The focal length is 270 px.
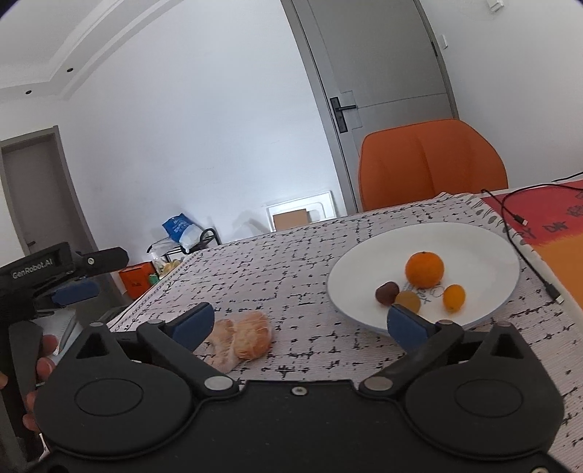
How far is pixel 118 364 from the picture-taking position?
2.15 inches

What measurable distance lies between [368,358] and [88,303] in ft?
9.467

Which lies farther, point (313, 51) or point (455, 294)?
point (313, 51)

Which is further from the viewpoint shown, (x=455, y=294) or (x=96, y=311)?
(x=96, y=311)

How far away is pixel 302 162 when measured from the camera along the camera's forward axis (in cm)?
174.1

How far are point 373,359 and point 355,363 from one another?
0.016 meters

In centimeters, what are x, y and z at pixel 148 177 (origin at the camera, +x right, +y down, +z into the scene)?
(-126.9, -53.0, 200.0)

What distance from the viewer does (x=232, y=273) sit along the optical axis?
47.1 centimetres

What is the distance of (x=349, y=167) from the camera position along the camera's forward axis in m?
1.686

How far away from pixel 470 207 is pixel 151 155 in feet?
7.297

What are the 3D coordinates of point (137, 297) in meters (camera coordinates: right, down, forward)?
(-1.627, 0.568, 2.353)

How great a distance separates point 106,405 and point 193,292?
428 millimetres

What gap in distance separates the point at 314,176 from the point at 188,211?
1.051 m

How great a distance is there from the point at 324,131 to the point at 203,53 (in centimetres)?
108.5

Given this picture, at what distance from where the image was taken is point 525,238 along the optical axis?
0.287m

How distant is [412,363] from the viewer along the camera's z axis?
6.3 centimetres

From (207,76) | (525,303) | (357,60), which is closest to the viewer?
(525,303)

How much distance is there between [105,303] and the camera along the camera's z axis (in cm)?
225.5

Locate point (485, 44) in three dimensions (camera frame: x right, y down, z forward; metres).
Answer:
(0.816, -0.864, 0.738)

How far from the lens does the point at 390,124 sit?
4.995ft

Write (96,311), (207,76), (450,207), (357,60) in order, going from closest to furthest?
(450,207), (357,60), (207,76), (96,311)

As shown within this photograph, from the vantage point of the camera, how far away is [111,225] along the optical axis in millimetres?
2277

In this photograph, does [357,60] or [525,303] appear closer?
[525,303]
